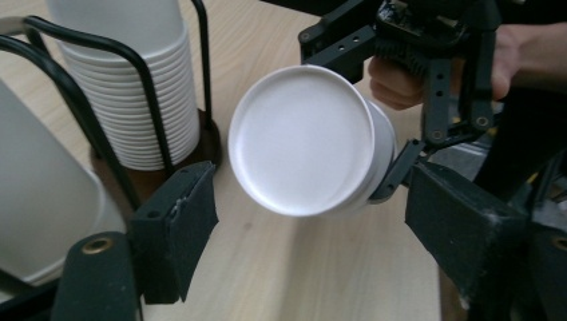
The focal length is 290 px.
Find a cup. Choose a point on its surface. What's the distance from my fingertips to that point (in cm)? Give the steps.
Where the fingertips would meet: pixel (308, 179), depth ≈ 11.4 cm
Cup: pixel (304, 141), depth ≈ 10.5 cm
Ahead = object depth - fingertip depth = 10.5 - 11.4 = -0.9 cm
Right of the fingertips ≈ -0.2 cm
Down from the fingertips ≈ -1.4 cm
Distance = sqrt(ahead^2 + right^2 + down^2) = sqrt((-0.9)^2 + (-0.2)^2 + (-1.4)^2) = 1.7 cm
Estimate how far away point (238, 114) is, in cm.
11.0
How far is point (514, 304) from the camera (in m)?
0.062
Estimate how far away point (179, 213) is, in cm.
7.1
